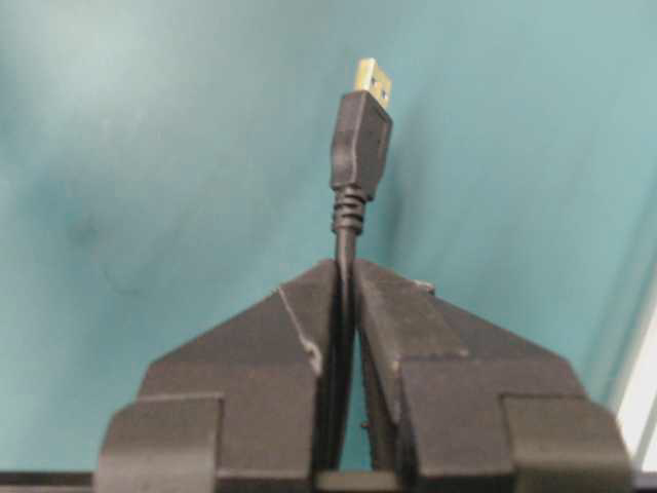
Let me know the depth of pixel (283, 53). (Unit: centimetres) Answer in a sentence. Pixel (283, 53) has a depth from the camera of 20.6 centimeters.
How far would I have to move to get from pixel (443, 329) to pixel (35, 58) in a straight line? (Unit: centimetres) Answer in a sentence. The actual distance between pixel (443, 329) and pixel (35, 58) is close to 15.3 centimeters.
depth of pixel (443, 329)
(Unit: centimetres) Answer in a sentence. Pixel (443, 329) appears at a camera distance of 9.5 centimeters.
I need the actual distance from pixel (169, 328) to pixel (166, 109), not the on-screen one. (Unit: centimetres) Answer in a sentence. The actual distance between pixel (169, 328) and pixel (166, 109) is close to 6.4 centimeters.
